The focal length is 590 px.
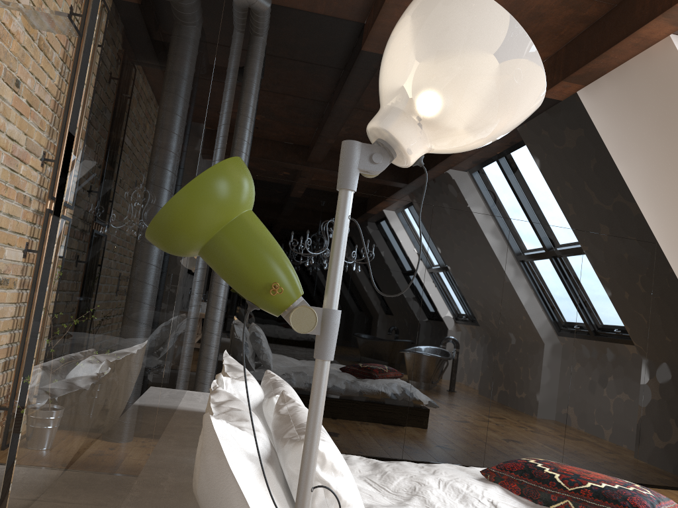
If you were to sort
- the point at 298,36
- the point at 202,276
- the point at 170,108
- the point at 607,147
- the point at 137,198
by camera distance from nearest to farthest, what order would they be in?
the point at 137,198, the point at 170,108, the point at 202,276, the point at 298,36, the point at 607,147

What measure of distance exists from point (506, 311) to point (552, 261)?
0.58m

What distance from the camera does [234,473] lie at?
3.97ft

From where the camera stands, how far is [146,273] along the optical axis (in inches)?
53.7

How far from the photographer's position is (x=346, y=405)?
4444 mm

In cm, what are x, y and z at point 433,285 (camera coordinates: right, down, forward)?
(74, 25, 463)

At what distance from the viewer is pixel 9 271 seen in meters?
3.26

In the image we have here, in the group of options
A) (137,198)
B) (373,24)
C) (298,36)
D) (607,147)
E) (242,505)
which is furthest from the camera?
(607,147)

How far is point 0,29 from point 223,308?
2.15 meters

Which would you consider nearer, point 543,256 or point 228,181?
point 228,181

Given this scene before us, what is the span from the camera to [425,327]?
4.59 m

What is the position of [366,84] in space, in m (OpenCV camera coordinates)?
(0.22, -1.34, 4.65)

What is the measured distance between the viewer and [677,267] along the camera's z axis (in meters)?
4.93

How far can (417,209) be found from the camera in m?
4.65

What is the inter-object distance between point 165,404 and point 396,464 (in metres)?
1.11

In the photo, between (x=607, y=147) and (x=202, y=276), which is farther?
(x=607, y=147)

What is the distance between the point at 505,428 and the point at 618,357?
3.73 ft

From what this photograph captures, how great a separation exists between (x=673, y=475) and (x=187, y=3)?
5.26m

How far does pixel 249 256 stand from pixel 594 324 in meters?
4.62

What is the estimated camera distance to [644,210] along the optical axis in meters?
4.93

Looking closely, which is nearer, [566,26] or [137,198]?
[137,198]

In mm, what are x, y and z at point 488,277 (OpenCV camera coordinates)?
(1197, 188, 4706)

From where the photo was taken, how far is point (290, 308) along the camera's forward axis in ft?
2.78
